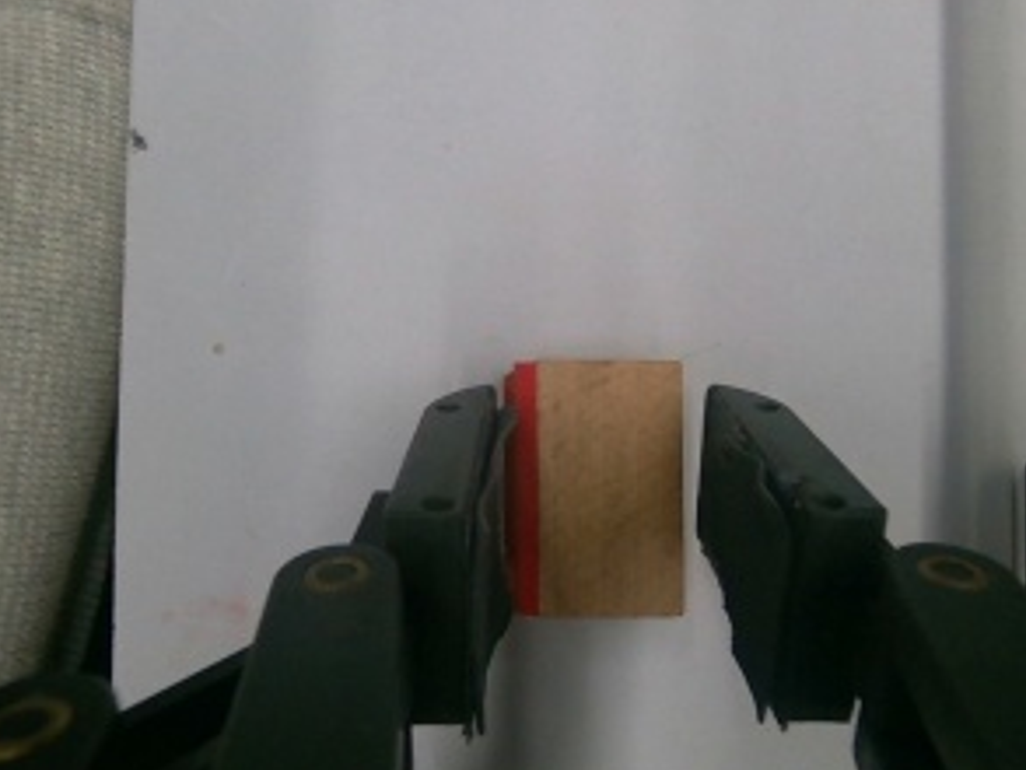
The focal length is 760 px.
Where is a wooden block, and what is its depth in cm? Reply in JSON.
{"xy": [597, 439], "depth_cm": 8.8}
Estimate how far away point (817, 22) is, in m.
0.12
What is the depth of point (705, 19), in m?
0.12
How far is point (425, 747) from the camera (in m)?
0.12
